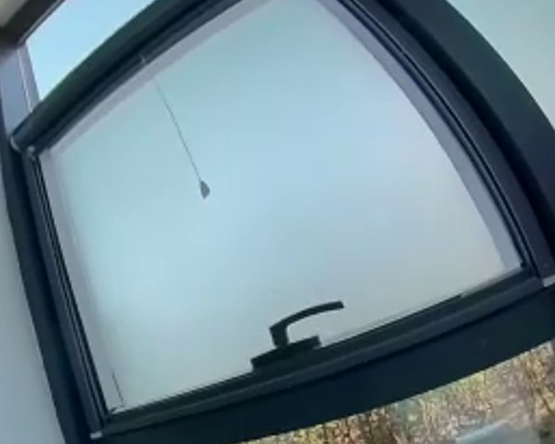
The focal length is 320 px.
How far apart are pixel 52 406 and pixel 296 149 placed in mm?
717

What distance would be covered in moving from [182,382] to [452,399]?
495 mm

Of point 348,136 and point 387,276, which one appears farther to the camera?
point 348,136

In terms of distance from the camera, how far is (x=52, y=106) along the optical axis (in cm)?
69.5

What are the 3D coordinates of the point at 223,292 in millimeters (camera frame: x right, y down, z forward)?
(-97, 130, 600)

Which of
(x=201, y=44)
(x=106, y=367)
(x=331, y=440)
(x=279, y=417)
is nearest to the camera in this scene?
(x=279, y=417)

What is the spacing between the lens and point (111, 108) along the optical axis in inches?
30.83

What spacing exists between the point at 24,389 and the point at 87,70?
0.751 meters

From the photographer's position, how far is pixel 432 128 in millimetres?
592

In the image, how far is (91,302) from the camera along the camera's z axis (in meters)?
0.642

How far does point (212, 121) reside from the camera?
70.1 centimetres

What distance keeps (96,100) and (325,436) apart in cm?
88.8

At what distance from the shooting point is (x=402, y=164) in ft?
1.984

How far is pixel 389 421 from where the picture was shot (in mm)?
513

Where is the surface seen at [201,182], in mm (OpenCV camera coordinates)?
(-150, -85, 670)

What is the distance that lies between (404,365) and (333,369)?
10.3 centimetres

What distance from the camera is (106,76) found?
0.705m

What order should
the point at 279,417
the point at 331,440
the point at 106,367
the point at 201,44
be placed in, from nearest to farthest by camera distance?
the point at 279,417
the point at 331,440
the point at 106,367
the point at 201,44

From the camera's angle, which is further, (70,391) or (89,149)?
(89,149)

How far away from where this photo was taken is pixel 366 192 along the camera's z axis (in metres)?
0.603

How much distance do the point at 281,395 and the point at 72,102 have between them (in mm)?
805

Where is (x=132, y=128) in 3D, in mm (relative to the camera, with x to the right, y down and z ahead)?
(-332, -243, 750)

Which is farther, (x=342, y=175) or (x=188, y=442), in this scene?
(x=342, y=175)
